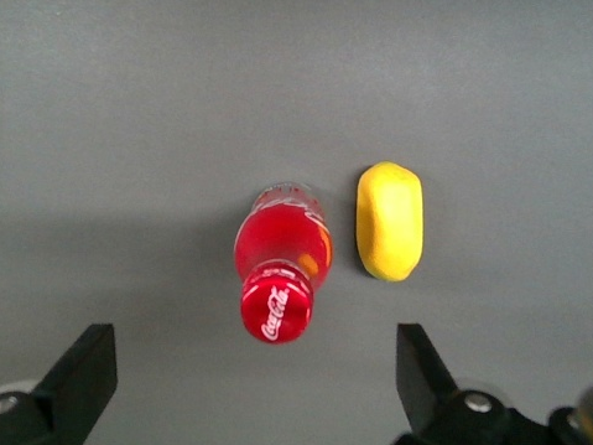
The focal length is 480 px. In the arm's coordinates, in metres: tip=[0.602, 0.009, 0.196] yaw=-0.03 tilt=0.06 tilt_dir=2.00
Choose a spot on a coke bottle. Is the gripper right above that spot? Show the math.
Coke bottle: pixel (282, 267)
Spot straight below the gripper: (256, 307)
Offset right in the picture ≈ 0.010 m
Offset up in the picture ≈ 0.012 m
Picture right, in the arm's axes = (cos(yaw), sin(yaw)) = (cos(-0.03), sin(-0.03)) = (1.000, -0.030)
Picture up, in the arm's axes = (-sin(yaw), cos(yaw)) = (0.030, 1.000)
Move = offset right · picture right + offset up · picture up = 0.010 · (1.000, -0.030) + 0.012 · (0.030, 1.000) = (0.010, 0.012) m
Target = tip + move = (0.602, 0.009) + (0.010, 0.012) = (0.612, 0.021) m
Distance to move = √(0.010² + 0.012²) = 0.016 m
Lined up (within 0.02 m)? 0.016 < 0.02, so yes
